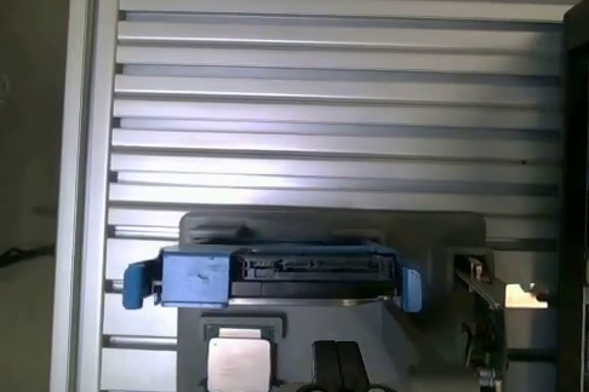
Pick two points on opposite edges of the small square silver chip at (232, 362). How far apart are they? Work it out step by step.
Actual size ≈ 4.4 cm
Endpoints: (208, 361), (273, 365)
Size in pixels = √((273 - 208)² + (365 - 361)²) = 65 px
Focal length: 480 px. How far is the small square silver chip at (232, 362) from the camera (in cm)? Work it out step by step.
Depth = focal length × actual size / size in pixels = 480 × 4.4 / 65 = 32.5 cm
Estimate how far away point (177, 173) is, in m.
0.343
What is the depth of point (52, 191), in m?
1.189
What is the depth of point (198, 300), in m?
0.183
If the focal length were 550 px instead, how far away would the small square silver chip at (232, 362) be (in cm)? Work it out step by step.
Depth = focal length × actual size / size in pixels = 550 × 4.4 / 65 = 37.2 cm
